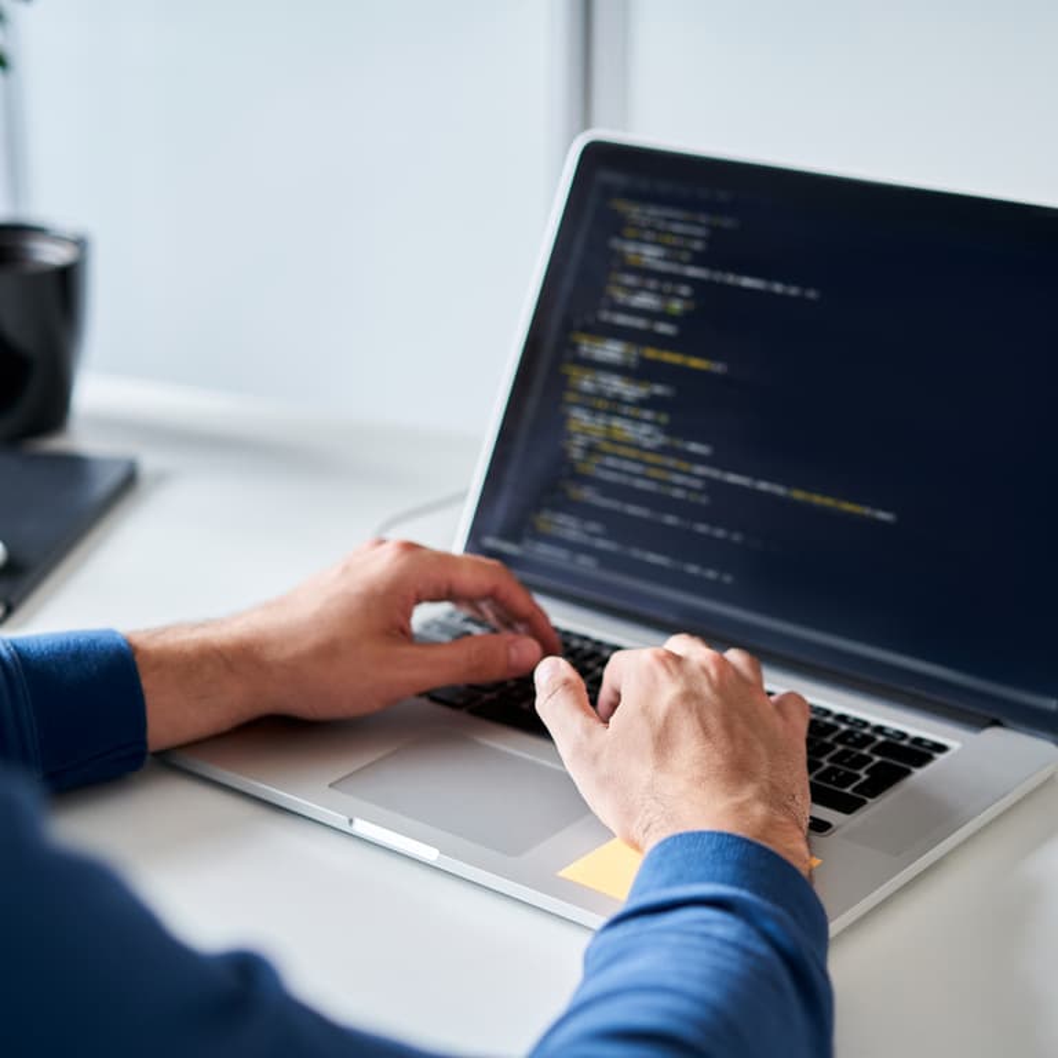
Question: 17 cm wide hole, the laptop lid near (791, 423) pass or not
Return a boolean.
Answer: false

